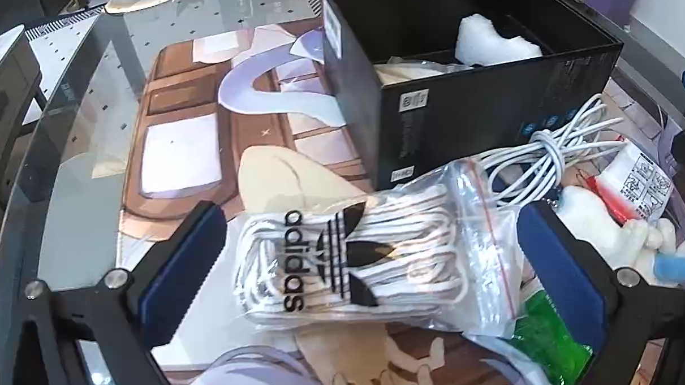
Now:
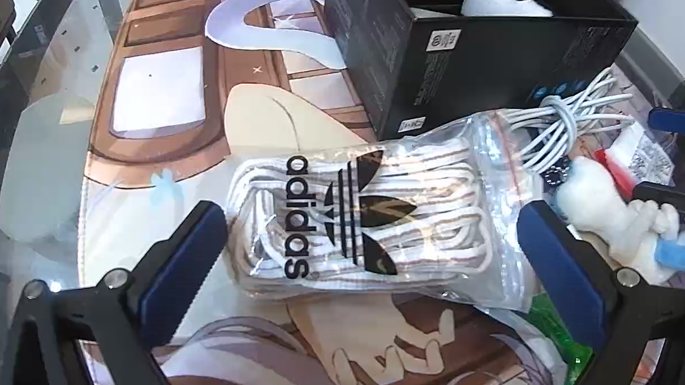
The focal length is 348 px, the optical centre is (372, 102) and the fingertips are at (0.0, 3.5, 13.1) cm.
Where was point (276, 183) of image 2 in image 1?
[276, 234]
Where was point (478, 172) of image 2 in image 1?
[455, 214]
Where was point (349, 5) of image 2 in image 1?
[340, 69]
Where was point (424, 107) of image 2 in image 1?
[412, 158]
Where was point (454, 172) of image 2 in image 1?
[429, 216]
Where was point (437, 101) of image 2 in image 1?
[425, 150]
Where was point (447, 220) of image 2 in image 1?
[423, 259]
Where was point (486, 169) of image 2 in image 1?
[463, 210]
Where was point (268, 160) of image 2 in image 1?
[270, 215]
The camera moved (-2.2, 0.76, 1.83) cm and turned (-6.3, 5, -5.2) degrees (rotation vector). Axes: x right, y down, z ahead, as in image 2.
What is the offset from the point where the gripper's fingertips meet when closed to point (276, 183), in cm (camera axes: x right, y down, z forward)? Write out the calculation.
In image 1: (276, 234)
Lens distortion: too large to triangulate
Depth by eye ~ 11.8 cm
Right of the camera ~ -3.4 cm
Down from the camera ~ 2.9 cm
Offset = (right, down, depth) - fingertips = (-3.4, 2.9, 11.8) - (0.0, 3.5, 13.1) = (-3.4, -0.6, -1.3) cm
Between the fingers? maybe
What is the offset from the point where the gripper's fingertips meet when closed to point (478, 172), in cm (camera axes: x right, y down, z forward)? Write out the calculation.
In image 1: (455, 214)
Lens distortion: small
Corrected for the turn = (455, 214) rotated by (6.3, -5, 5.2) degrees = (413, 177)
Parallax in x = 413 - 478 = -65 px
Pixels from centre = 413 - 372 = 41 px
Depth = (focal length * move right - pixels from centre * move ahead) / parallax = (348 * (-2.2) - 41 * 1.83) / (-65) = (-765.6 - 75.03) / (-65) = -840.63 / (-65) = 12.9 cm
Right of the camera ~ 4.1 cm
Down from the camera ~ 2.7 cm
Offset = (right, down, depth) - fingertips = (4.1, 2.7, 12.9) - (0.0, 3.5, 13.1) = (4.1, -0.8, -0.2) cm
Between the fingers? maybe
